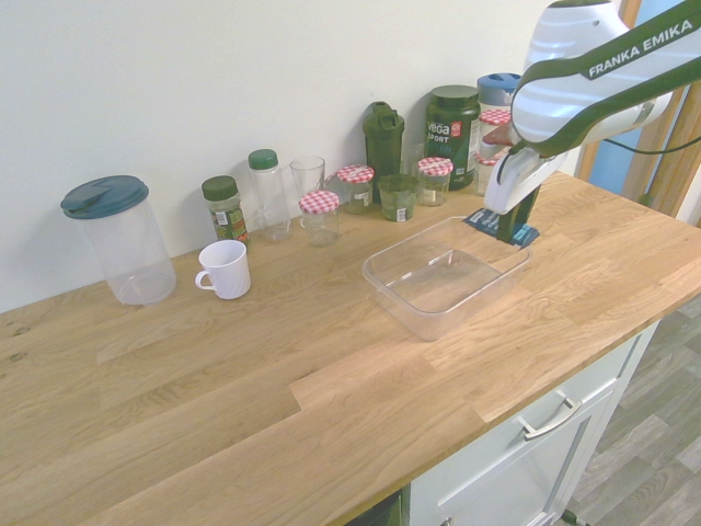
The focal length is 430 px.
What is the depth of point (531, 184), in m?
0.637
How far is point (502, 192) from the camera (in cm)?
59.6
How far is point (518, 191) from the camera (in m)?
0.611
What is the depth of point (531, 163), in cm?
59.5
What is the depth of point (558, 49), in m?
0.508
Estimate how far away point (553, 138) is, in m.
0.450
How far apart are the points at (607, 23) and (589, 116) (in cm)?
14.6
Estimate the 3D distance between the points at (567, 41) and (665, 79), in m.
0.183
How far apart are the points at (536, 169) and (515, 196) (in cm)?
5.7
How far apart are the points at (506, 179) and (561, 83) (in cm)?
17.3
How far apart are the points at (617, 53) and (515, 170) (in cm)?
21.0
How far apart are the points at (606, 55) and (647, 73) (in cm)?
4.0
